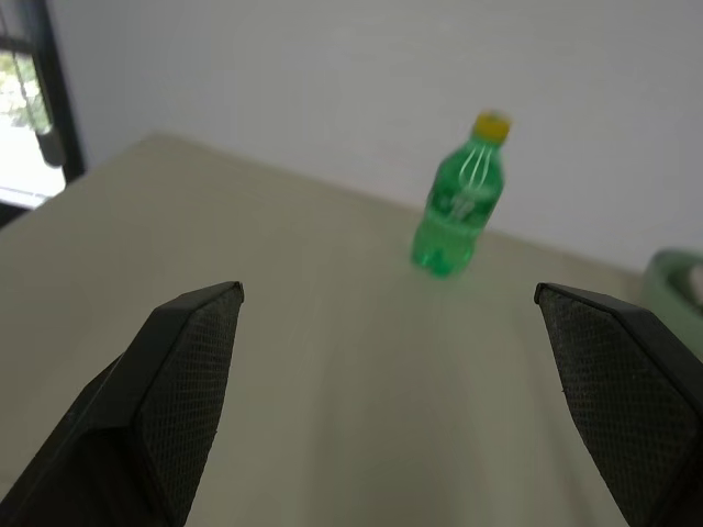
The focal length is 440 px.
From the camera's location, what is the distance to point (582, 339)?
0.085 m

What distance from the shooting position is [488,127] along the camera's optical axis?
37.9 centimetres

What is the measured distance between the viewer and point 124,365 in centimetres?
6.5

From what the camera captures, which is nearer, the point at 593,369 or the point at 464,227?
the point at 593,369

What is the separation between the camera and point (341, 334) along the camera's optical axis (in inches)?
13.93

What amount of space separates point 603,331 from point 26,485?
0.296ft

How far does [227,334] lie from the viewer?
3.71 inches

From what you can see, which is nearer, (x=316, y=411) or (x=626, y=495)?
(x=626, y=495)

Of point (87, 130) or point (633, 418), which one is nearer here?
point (633, 418)

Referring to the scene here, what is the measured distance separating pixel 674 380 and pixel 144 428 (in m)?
0.076

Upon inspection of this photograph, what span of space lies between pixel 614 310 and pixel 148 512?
84mm

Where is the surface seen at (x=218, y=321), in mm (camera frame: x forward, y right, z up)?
(87, -27, -11)

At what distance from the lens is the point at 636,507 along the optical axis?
68 millimetres

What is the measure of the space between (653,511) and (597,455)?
1.5cm

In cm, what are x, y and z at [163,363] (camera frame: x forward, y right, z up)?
(6.4, -2.8, -1.5)

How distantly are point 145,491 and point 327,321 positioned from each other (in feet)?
0.987

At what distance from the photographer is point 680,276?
45.9 centimetres

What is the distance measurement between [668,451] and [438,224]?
37.7 centimetres

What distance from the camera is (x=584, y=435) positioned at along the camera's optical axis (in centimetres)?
8.4

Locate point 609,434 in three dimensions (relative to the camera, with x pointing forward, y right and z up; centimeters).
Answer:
(7.6, 4.6, -3.0)

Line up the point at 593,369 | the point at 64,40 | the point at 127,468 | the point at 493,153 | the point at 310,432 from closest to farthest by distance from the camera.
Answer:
the point at 127,468 → the point at 593,369 → the point at 310,432 → the point at 493,153 → the point at 64,40

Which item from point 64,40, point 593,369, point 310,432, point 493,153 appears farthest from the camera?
point 64,40

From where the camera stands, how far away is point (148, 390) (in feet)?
0.197
